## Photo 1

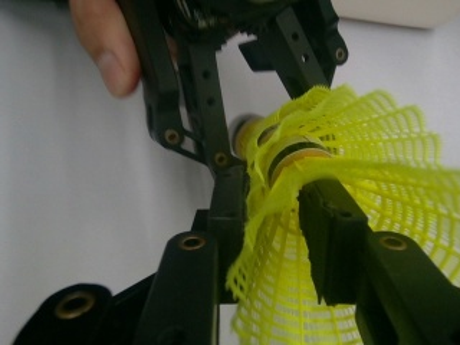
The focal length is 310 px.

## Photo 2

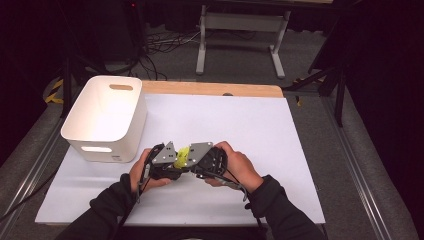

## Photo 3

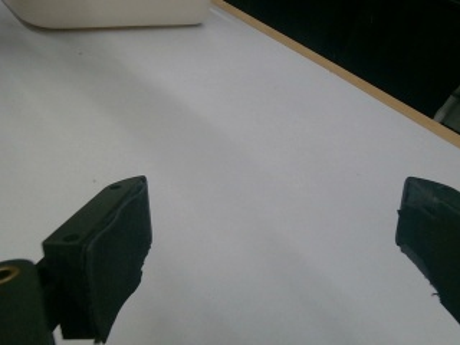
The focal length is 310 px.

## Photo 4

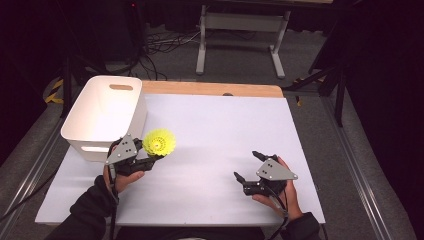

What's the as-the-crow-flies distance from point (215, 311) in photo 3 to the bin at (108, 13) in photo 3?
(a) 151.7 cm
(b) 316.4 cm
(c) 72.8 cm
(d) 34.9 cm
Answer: d
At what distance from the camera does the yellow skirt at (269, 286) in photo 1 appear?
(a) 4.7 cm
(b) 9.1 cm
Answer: b
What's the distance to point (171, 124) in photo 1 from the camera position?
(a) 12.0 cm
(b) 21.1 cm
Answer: a
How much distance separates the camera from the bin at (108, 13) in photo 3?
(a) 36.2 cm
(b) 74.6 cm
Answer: a
